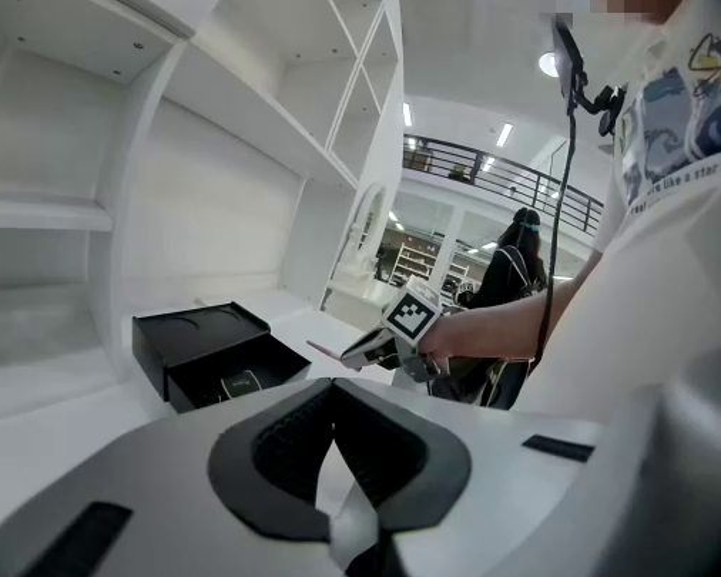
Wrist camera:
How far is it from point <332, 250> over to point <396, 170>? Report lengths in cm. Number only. 181.4
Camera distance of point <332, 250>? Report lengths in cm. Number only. 82.8
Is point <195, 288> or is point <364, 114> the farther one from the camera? point <364, 114>
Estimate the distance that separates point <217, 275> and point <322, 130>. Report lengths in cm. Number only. 53.3
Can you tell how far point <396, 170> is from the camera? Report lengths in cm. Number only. 215.0
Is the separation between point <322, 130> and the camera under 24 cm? no
